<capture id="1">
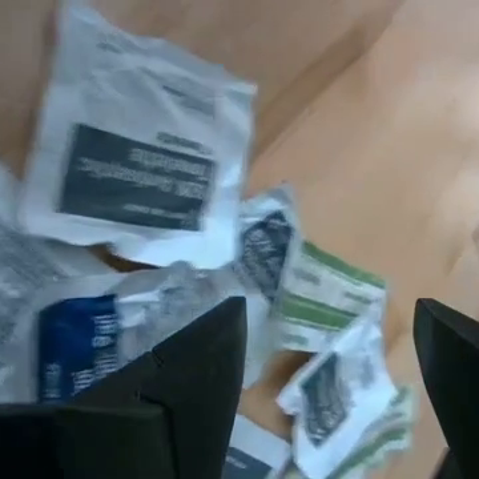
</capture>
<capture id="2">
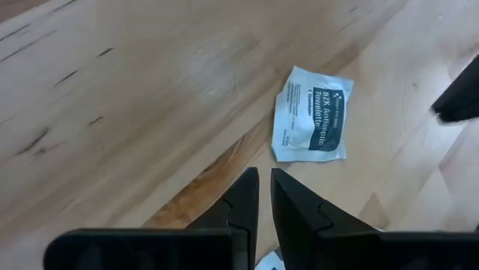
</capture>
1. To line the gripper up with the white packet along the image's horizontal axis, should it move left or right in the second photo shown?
Right.
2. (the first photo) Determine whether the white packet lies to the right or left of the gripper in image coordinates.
Left.
